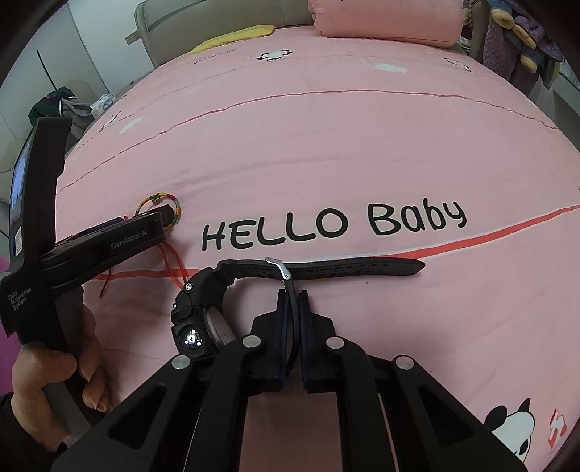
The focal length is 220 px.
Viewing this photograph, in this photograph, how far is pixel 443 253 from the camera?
121mm

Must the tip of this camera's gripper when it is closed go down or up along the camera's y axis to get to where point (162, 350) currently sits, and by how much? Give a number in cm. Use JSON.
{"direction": "down", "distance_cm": 3.0}

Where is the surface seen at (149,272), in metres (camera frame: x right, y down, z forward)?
(-0.110, 0.019, 0.147)

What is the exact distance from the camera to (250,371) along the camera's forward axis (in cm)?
6.8

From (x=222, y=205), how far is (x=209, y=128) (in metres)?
0.147

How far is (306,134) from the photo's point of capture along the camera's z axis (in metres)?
0.196

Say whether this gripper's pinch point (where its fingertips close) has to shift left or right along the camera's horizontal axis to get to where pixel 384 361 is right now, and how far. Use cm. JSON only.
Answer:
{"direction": "right", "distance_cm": 3.4}

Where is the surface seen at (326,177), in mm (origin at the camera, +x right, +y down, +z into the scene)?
(27, -54, 164)

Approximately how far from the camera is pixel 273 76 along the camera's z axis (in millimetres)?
309

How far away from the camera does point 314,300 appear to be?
121 mm

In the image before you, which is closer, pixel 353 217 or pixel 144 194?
pixel 353 217

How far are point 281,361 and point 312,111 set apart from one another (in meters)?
0.247

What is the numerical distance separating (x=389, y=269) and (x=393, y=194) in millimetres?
64

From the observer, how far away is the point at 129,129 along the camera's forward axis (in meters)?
0.343

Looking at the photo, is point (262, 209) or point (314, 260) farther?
point (262, 209)

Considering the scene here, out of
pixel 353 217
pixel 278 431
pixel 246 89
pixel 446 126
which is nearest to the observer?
pixel 278 431

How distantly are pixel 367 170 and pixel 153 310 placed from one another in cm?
19.2

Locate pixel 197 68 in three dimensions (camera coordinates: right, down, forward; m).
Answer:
(-0.326, -0.617, 0.529)

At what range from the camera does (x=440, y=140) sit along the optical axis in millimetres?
175

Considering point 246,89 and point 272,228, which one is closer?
point 272,228

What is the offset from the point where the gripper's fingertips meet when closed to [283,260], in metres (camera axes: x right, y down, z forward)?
(-0.006, -0.029, 0.006)

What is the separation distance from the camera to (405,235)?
0.131 meters

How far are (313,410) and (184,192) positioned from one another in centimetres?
19.6

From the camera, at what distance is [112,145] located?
32.5cm

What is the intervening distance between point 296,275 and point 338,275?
0.077 ft

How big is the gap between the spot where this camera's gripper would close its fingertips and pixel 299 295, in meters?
0.017

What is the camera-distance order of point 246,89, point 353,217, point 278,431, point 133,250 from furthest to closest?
point 246,89, point 353,217, point 133,250, point 278,431
